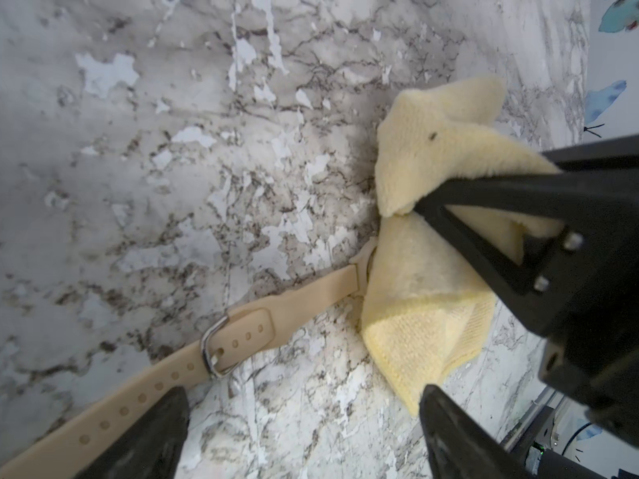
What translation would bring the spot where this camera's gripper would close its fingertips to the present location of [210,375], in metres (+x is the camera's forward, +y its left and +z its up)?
(0.004, 0.034, 0.004)

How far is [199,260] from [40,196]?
1.86 inches

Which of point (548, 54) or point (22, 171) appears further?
point (548, 54)

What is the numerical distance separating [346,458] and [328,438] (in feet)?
0.070

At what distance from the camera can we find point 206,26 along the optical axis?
97 millimetres

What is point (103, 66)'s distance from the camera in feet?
0.255

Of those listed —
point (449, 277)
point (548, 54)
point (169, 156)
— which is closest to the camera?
point (169, 156)

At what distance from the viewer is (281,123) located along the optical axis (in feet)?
0.387

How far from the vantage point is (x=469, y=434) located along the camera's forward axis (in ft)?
0.228

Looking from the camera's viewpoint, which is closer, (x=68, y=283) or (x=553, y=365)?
(x=68, y=283)

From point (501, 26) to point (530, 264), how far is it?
0.244 meters

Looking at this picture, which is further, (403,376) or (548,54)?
(548,54)

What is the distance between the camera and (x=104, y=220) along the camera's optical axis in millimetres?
79

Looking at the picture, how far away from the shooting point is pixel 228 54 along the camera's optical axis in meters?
0.102

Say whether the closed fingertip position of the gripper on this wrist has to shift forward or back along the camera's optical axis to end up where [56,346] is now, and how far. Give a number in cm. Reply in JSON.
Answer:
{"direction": "back", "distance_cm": 2.2}

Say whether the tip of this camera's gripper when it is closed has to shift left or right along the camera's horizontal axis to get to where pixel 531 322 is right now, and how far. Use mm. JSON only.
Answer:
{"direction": "right", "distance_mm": 95}

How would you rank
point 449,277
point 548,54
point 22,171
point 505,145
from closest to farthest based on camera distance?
point 22,171 < point 505,145 < point 449,277 < point 548,54

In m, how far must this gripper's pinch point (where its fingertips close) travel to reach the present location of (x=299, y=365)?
0.035

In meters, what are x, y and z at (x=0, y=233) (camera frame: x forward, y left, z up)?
(0.065, 0.085, 0.002)

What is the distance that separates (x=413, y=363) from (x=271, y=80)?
0.147 metres

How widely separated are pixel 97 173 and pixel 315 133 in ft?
0.292

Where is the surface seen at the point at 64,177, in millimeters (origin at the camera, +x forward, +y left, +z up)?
(73, 74, 17)

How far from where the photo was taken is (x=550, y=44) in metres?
0.352

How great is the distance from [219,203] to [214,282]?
0.094 feet

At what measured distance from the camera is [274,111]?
0.116 metres

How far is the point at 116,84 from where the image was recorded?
80 mm

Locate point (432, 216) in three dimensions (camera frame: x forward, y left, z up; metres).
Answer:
(0.138, -0.055, 0.011)
